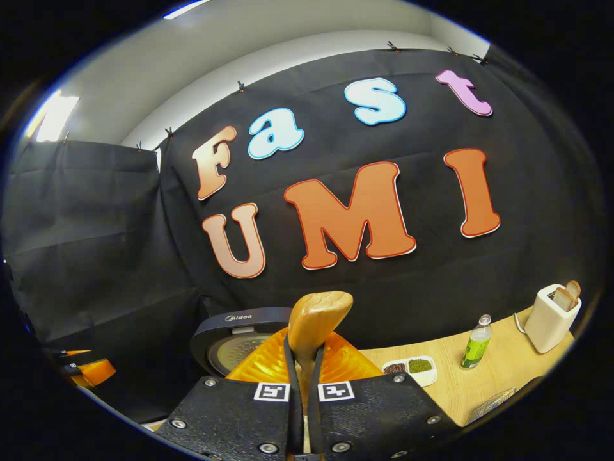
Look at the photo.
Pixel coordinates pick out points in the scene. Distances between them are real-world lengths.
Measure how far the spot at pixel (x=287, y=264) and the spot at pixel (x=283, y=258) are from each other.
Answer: 2.8 cm.
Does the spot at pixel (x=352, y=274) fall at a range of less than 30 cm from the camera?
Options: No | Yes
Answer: No
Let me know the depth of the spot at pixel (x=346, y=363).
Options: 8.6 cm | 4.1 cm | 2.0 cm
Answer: 8.6 cm
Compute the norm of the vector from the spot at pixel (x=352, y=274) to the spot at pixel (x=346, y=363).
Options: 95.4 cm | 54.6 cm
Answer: 54.6 cm
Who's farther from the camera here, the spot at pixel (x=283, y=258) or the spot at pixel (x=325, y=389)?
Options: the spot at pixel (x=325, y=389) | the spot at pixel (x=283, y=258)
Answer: the spot at pixel (x=283, y=258)
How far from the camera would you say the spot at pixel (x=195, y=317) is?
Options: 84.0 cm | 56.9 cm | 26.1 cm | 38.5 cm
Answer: 84.0 cm
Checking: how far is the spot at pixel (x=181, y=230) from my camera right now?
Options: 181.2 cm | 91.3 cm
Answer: 91.3 cm
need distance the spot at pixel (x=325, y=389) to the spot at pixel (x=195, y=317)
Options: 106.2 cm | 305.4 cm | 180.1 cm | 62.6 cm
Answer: 106.2 cm
